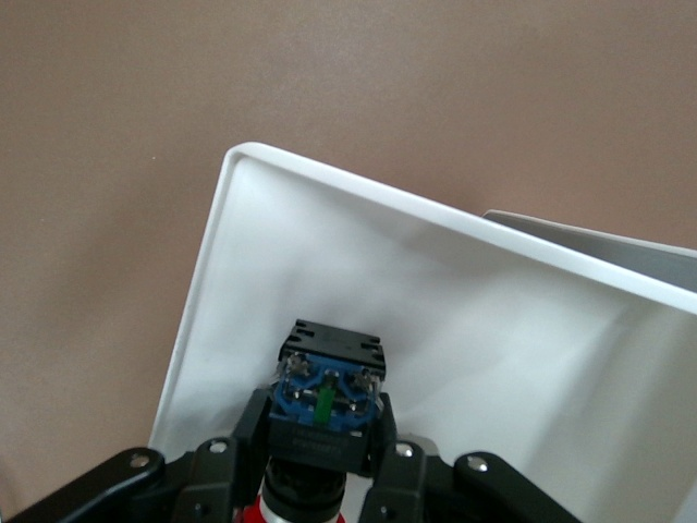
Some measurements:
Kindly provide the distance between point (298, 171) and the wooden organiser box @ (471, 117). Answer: Not in view
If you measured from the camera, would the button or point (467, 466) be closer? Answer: Point (467, 466)
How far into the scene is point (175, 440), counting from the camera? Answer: 16.2 cm
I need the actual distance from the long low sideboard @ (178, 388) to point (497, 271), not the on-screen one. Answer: Not in view
